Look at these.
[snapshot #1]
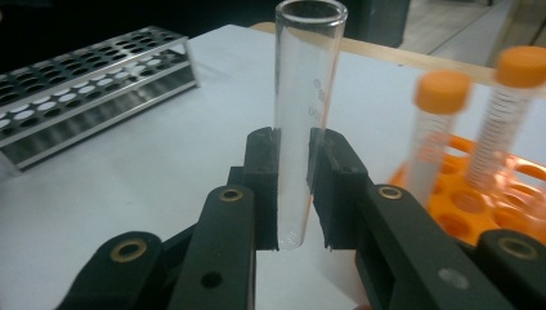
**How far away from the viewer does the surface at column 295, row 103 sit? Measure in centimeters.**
7.3 cm

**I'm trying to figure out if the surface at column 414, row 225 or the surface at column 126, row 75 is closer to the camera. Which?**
the surface at column 414, row 225

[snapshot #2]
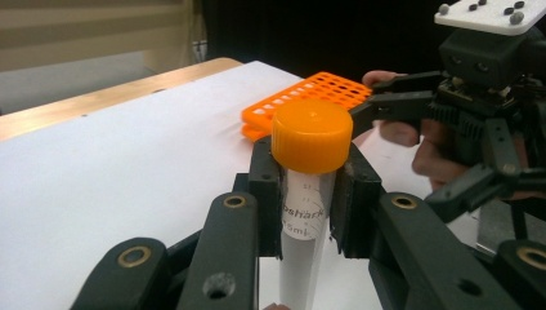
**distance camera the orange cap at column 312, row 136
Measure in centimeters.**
7.9 cm

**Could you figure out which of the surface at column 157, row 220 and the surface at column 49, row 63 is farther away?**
the surface at column 49, row 63

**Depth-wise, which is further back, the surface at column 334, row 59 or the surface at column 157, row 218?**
the surface at column 334, row 59

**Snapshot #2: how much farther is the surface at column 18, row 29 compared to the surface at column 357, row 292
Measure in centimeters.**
90.2 cm

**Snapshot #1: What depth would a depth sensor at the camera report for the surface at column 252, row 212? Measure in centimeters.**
6.8 cm

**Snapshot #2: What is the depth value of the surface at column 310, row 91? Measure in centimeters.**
44.2 cm

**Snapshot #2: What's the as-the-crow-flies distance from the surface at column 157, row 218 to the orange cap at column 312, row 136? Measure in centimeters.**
23.5 cm

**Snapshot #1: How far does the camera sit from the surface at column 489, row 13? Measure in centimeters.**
245.6 cm

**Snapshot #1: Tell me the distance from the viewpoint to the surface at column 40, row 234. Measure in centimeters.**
23.8 cm

